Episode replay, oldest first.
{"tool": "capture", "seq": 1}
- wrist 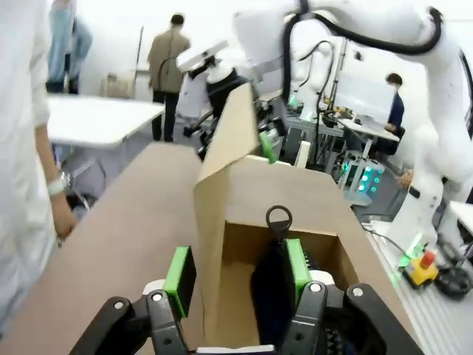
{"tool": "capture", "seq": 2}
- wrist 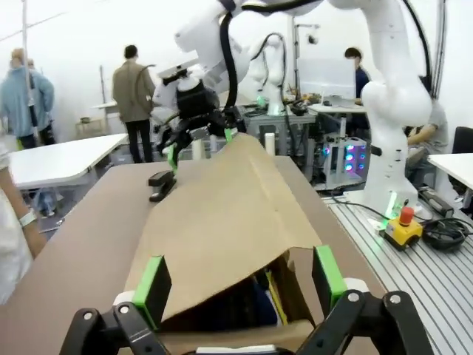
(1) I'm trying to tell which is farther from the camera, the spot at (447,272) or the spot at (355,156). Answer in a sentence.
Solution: The spot at (355,156), it's more distant.
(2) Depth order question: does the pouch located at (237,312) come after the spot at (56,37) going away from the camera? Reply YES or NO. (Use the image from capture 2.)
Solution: NO
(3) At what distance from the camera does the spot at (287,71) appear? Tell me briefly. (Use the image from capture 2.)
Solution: 2.65 m, roughly.
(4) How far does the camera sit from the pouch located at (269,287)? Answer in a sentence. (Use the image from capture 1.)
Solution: The pouch located at (269,287) sits about 0.34 m away.
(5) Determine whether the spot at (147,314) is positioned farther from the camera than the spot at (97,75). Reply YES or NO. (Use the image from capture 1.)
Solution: NO
